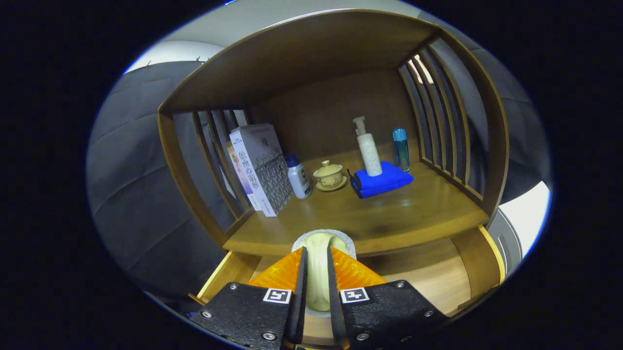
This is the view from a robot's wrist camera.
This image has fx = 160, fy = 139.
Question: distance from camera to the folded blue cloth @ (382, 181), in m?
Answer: I'd say 0.353 m.

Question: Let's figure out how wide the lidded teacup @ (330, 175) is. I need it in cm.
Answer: Just about 7.4 cm.

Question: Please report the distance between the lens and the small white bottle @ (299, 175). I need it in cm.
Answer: Close to 40.3 cm.

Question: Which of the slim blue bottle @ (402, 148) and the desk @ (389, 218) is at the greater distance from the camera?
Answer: I'd go with the slim blue bottle.

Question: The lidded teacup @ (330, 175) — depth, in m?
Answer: The depth is 0.397 m.

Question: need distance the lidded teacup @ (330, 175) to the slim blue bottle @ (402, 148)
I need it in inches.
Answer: ~8.1 in

